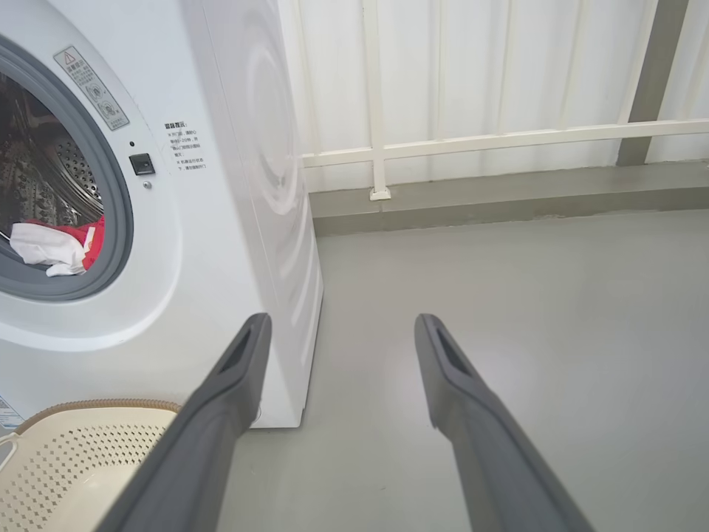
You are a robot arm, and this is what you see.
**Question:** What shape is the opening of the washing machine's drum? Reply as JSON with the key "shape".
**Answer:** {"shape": "round"}

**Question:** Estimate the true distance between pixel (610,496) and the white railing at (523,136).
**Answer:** 42 in

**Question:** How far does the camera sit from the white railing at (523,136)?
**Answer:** 49 in

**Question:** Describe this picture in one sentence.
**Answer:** Two grey gripper fingers reach over a smooth grey floor beside an open white front-loading washing machine with red and white laundry inside, with a cream perforated basket in front of it and a white railing behind.

